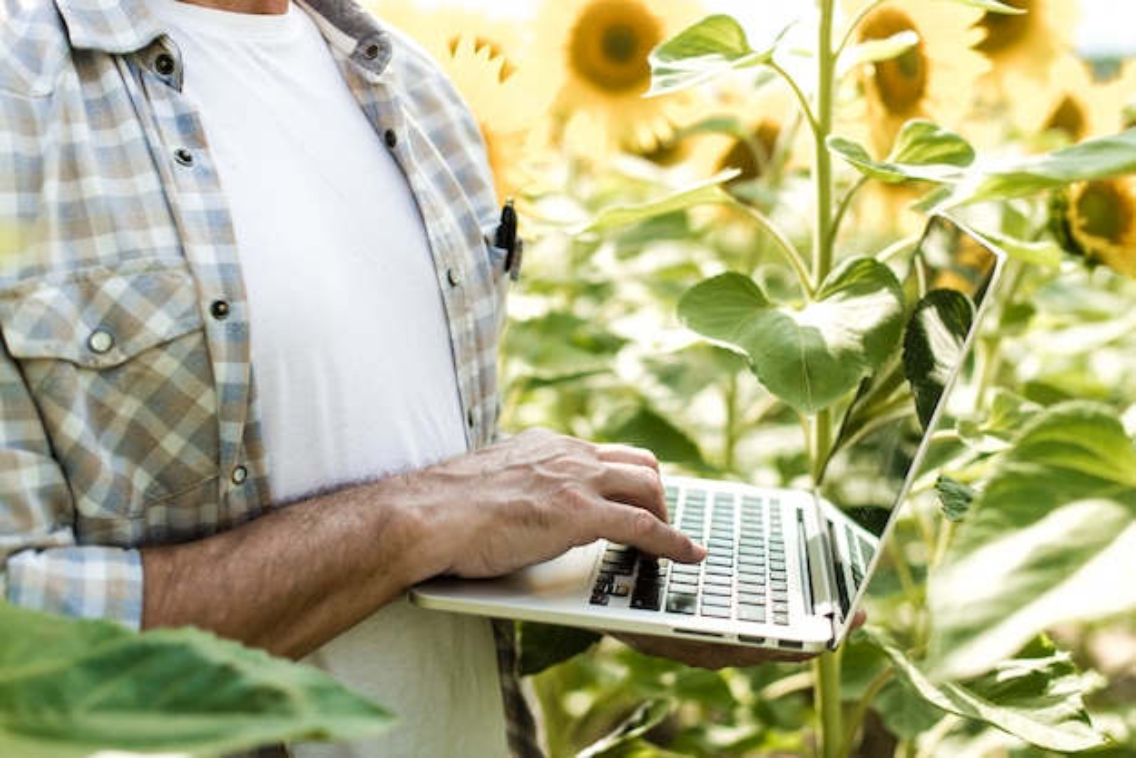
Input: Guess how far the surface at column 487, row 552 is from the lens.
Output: Around 104.2 cm.
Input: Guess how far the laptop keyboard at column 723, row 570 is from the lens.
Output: Around 110.8 cm.
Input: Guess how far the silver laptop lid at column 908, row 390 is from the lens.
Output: Around 109.0 cm.
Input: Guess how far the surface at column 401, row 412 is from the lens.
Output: Around 114.1 cm.
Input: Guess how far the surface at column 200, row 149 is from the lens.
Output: Around 105.3 cm.
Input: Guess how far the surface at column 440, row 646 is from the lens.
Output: Around 115.4 cm.
